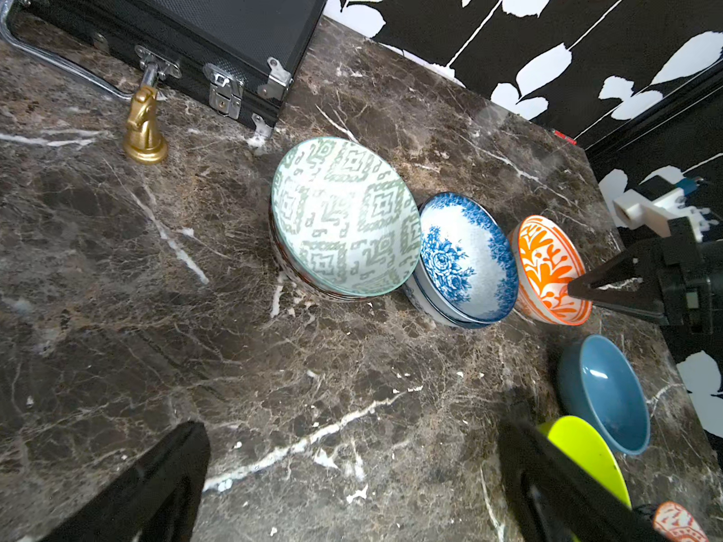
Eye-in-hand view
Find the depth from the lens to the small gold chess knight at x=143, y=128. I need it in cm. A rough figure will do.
21 centimeters
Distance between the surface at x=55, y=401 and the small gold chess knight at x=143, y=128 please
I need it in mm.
169 millimeters
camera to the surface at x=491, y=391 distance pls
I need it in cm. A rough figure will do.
32 centimeters
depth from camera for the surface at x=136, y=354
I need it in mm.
190 millimeters
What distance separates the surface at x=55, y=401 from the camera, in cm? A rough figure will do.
17 centimeters
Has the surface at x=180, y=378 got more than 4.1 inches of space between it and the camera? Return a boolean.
true
